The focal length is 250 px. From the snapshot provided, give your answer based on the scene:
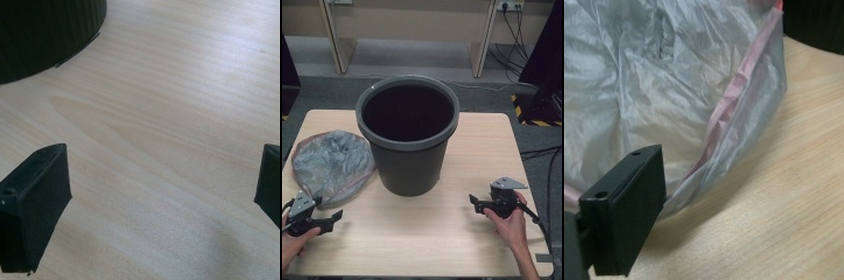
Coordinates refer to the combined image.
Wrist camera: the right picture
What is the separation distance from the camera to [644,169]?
0.079 metres

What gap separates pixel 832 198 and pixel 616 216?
11.1 centimetres

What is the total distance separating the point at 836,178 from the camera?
0.444 feet

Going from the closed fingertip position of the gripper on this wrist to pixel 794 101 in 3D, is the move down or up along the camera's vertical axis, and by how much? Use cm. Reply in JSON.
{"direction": "up", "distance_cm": 3.6}

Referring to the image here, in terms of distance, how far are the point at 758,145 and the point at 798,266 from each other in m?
0.071

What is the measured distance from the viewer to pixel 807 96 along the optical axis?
0.179 metres

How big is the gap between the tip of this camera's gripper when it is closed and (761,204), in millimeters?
33

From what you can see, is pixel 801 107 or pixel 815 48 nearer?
pixel 801 107

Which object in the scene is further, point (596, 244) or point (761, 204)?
point (761, 204)

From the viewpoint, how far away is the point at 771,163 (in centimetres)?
14.5

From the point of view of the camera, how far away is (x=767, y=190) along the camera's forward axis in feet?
0.442

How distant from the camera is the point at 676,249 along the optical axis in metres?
0.120

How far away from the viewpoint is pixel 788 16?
21.8cm

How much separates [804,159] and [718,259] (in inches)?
2.95

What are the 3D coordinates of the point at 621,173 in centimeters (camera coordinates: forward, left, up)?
(7.6, 2.3, -0.9)

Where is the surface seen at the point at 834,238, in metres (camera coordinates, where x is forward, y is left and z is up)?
(0.115, -0.063, -0.048)

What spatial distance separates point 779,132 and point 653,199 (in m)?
0.101

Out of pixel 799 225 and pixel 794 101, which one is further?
pixel 794 101

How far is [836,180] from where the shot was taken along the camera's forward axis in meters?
0.135

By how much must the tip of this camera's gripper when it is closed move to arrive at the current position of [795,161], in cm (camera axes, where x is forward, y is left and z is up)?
(3.4, -2.8, -0.5)

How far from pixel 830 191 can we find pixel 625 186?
4.30 inches

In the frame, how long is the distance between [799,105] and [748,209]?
8.8cm

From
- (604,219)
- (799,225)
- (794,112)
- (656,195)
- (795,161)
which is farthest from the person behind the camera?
(794,112)

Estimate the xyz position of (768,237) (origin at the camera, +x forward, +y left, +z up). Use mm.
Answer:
(119, -31, -47)

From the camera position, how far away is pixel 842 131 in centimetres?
15.7

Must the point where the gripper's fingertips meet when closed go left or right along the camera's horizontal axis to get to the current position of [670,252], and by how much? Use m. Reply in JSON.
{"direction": "left", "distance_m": 0.041}

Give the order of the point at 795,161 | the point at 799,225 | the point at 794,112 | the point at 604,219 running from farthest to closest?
the point at 794,112 → the point at 795,161 → the point at 799,225 → the point at 604,219
